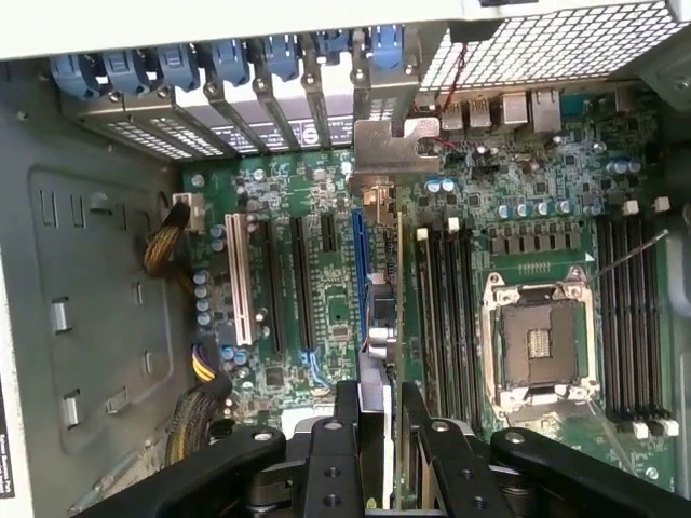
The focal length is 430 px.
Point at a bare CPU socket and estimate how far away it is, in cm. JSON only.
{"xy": [540, 340], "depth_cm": 28.7}
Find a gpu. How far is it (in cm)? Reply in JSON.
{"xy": [381, 323], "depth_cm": 14.6}
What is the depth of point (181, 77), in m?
0.164
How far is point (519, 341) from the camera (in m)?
0.287
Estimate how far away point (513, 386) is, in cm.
28.7
